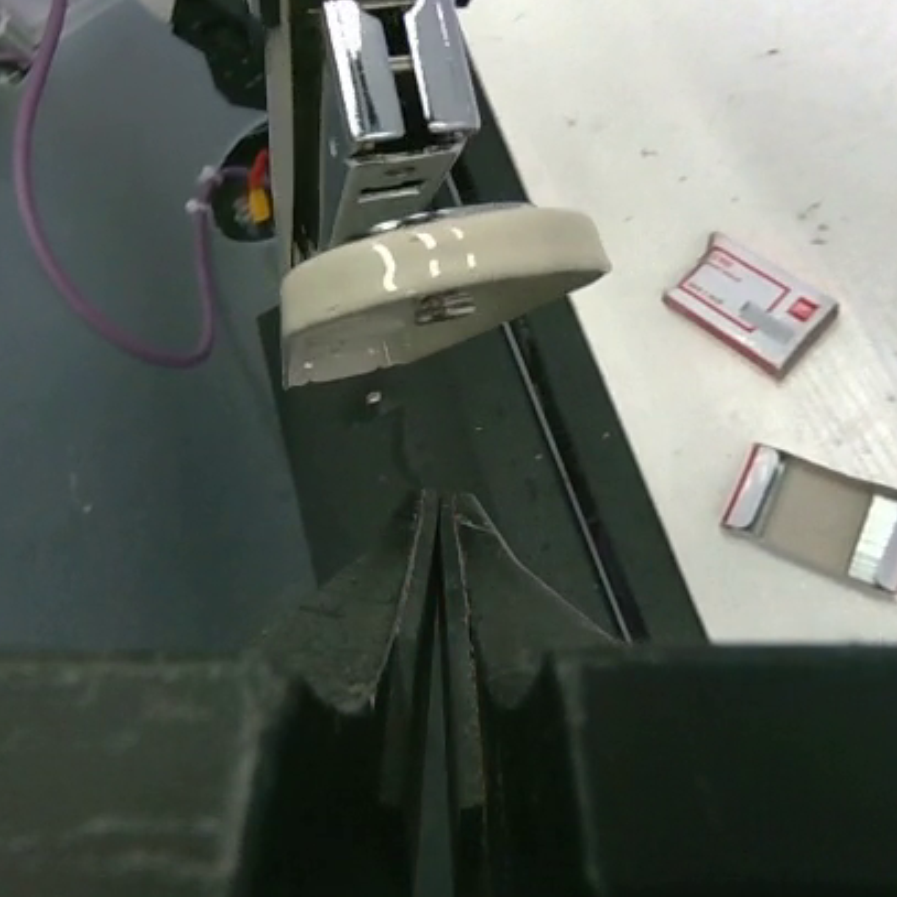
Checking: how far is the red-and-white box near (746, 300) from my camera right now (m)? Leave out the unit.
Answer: 0.383
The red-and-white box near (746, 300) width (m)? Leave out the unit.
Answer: 0.040
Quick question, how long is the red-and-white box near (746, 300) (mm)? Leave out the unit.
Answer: 64
